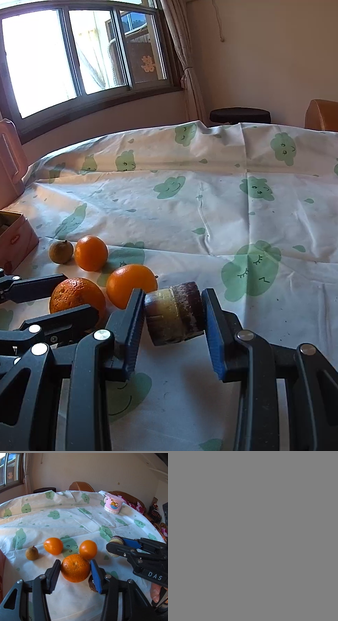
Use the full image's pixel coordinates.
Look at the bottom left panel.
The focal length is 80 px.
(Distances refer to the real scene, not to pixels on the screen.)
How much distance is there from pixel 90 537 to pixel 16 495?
2041 millimetres

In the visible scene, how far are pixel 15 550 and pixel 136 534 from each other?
16.04 inches

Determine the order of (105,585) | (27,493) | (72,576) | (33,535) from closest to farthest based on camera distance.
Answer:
(105,585) → (72,576) → (33,535) → (27,493)

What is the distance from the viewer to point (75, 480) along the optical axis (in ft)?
6.236

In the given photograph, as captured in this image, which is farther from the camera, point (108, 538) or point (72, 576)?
point (108, 538)

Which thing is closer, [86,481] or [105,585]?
[105,585]

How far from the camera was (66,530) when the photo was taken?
20.8cm

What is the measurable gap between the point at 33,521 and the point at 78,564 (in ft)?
0.693

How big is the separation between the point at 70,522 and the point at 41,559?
146 millimetres

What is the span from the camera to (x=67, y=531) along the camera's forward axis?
0.670 feet

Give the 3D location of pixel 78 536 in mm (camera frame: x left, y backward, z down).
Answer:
(13, -198, -1)

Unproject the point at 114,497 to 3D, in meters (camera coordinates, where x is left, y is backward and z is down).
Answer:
(-0.159, -0.347, -0.201)

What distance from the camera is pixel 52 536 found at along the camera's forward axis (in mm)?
179

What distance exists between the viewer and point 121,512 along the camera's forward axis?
0.406 metres

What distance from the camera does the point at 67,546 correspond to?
16.9 centimetres

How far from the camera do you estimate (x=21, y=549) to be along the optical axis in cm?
13.2

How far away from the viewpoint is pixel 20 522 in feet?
0.655

